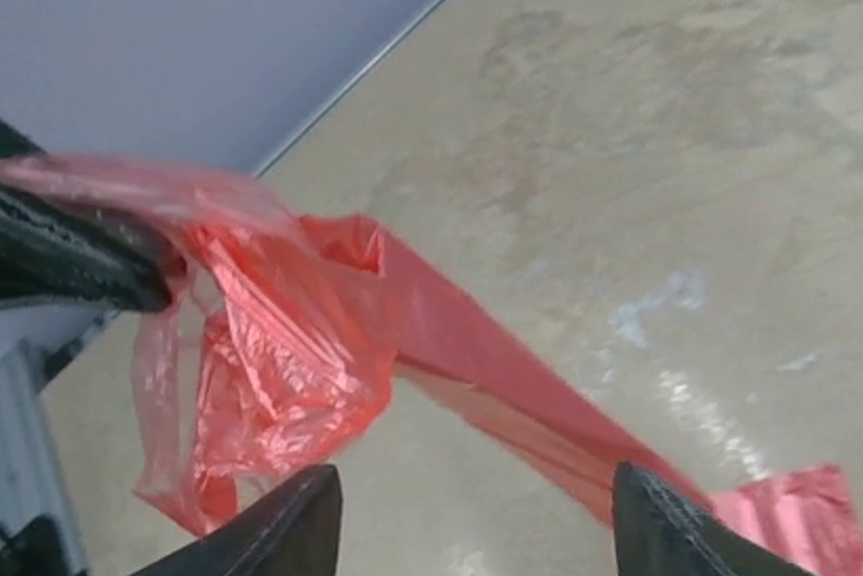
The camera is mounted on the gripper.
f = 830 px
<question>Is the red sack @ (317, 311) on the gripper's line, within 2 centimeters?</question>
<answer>no</answer>
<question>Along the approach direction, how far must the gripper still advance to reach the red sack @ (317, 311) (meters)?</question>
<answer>Around 0.029 meters to go.</answer>
